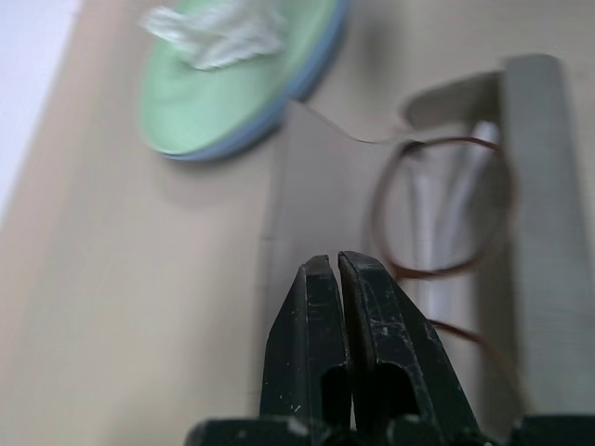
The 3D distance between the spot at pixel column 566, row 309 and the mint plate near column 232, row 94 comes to 20.6 centimeters.
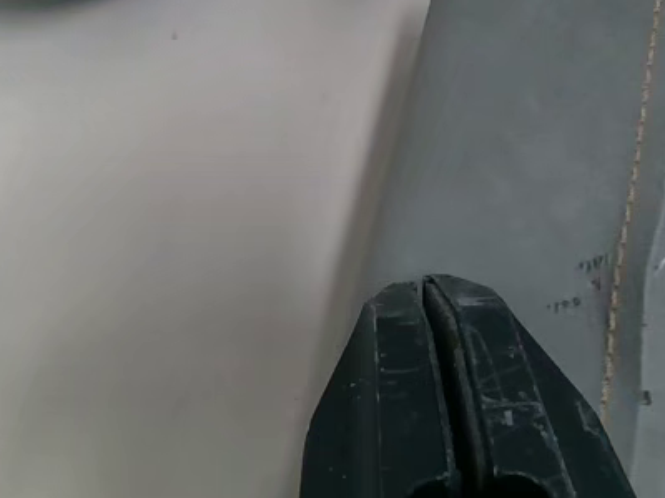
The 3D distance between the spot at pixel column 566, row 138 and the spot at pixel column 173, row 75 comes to 10.7 centimeters.
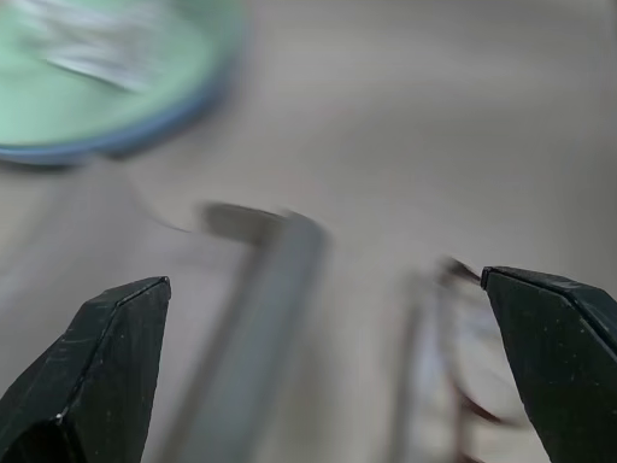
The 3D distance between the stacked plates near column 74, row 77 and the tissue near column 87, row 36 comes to 2.9 centimeters.
